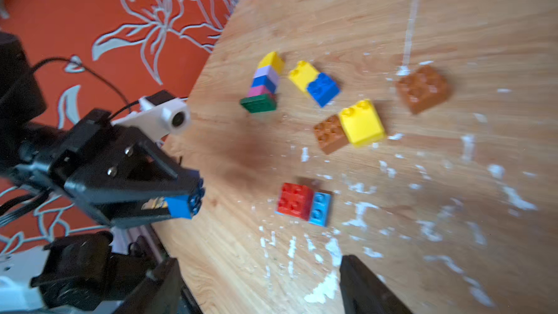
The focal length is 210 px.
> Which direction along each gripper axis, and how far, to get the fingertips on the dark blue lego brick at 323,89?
81 millimetres right, 27 millimetres up and 216 millimetres forward.
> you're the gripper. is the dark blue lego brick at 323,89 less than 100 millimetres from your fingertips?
No.
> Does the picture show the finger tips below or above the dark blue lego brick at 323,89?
Below.
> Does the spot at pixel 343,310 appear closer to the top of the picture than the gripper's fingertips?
No.
